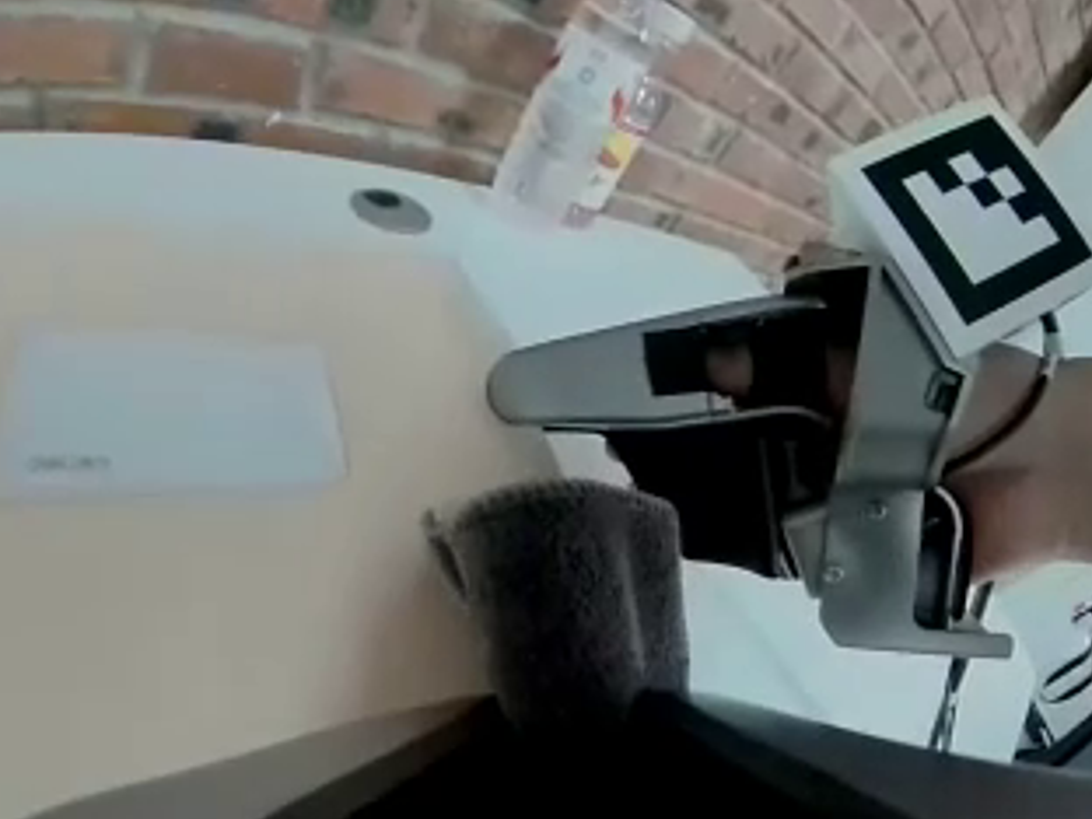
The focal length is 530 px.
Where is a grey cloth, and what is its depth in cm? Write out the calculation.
Pixel: (568, 568)
Edges: (538, 484), (615, 717)
Span in the image = √((615 − 538)² + (717 − 484)²) = 245 px
Actual span ≈ 4.6 cm
Distance = focal length × actual span / span in the image = 530 × 4.6 / 245 = 10.0 cm
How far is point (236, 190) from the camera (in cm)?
28.0
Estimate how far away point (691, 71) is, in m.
0.44
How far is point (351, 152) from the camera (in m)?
0.37
